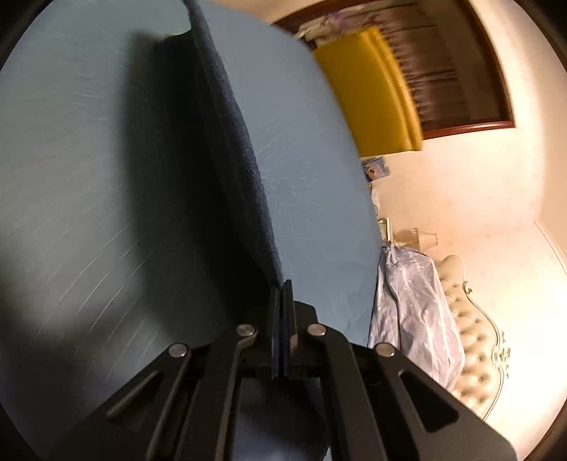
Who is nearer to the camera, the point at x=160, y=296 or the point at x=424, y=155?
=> The point at x=160, y=296
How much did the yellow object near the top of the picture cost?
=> Can't tell from the photo
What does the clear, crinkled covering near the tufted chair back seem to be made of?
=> Thin, transparent plastic
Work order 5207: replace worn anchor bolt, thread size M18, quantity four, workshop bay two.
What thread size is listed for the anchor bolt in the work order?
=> M18
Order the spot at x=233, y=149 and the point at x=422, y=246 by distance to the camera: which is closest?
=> The spot at x=233, y=149
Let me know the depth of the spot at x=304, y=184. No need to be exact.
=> 0.5 metres
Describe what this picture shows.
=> A dark gripper holds the edge of a dark piece of fabric over a blue-grey surface, with a yellow object, a tufted cream chair back and a crinkled plastic covering in the background.
